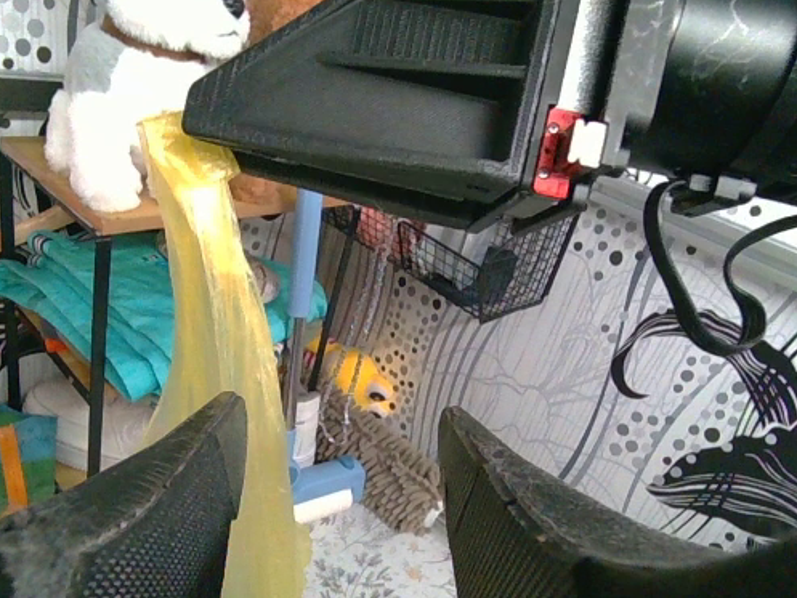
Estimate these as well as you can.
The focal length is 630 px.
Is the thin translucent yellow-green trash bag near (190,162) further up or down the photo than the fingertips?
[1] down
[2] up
2

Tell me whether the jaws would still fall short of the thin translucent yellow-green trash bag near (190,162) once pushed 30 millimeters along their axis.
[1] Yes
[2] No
1

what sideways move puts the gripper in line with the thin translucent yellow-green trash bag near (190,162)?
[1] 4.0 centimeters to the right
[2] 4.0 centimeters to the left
2

